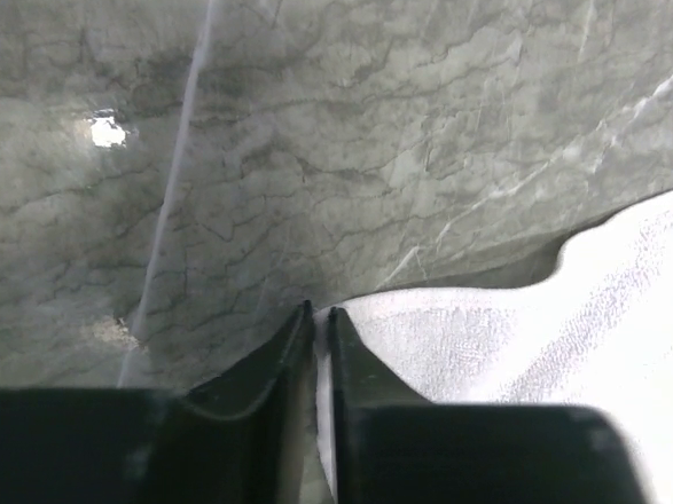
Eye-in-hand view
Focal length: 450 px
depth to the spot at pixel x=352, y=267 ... 15.4 cm
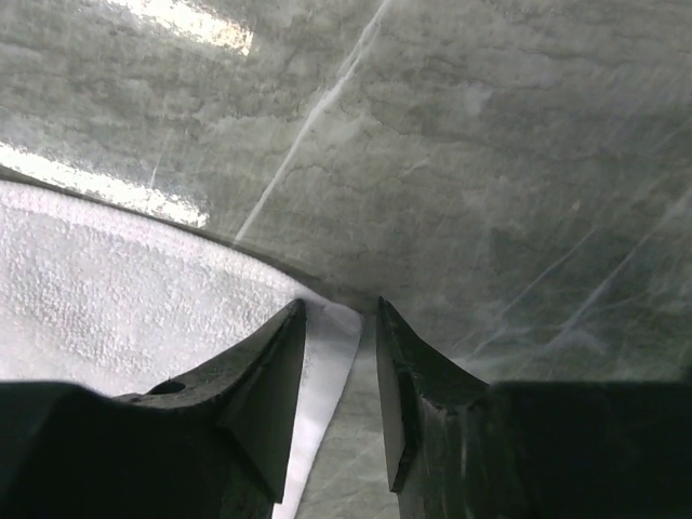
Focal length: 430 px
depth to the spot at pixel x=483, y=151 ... 13.0 cm
